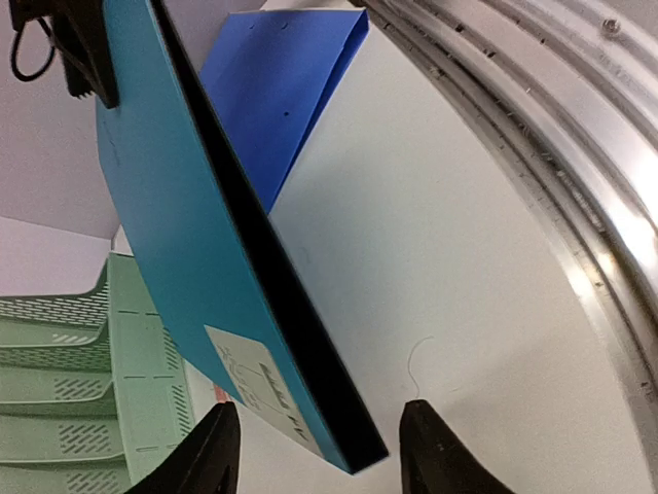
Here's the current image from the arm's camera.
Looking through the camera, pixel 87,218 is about 0.69 meters away.
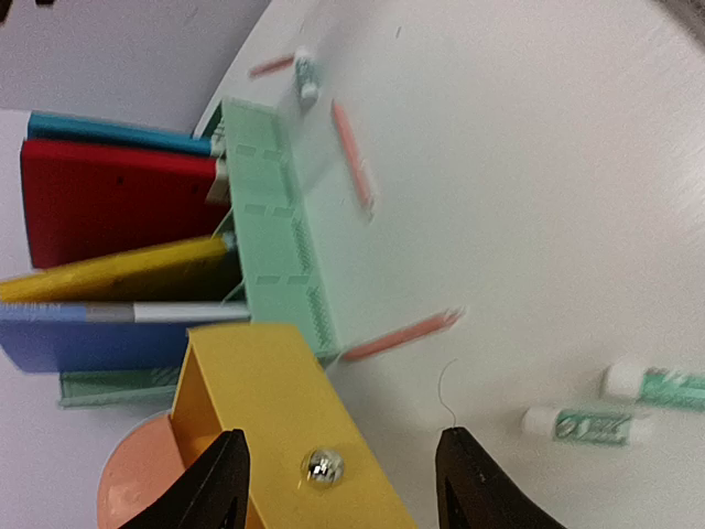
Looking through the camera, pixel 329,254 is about 0.39 meters away.
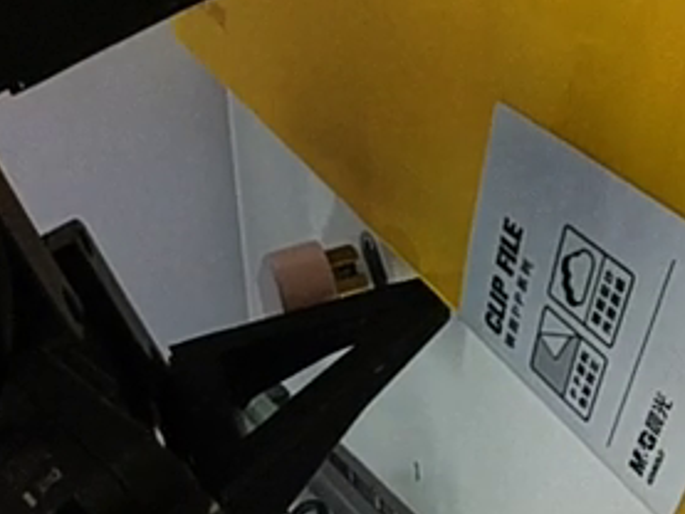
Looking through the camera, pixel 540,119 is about 0.16 meters away.
